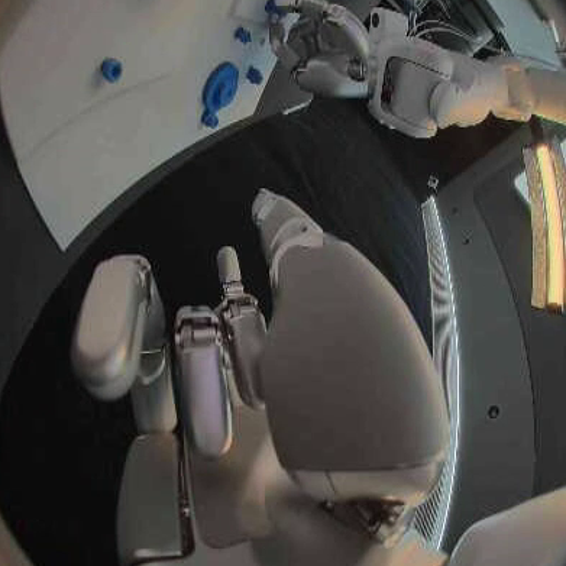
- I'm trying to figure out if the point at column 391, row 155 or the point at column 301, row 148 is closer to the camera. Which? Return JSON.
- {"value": "point at column 301, row 148"}
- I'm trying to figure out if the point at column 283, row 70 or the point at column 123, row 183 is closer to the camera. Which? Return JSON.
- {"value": "point at column 123, row 183"}
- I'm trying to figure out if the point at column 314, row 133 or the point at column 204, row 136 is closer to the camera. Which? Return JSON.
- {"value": "point at column 204, row 136"}
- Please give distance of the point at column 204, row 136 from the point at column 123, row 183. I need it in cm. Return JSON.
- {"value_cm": 15.2}
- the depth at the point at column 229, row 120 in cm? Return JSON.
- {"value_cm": 30.8}
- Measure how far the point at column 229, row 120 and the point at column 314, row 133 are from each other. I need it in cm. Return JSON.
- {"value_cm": 116.0}
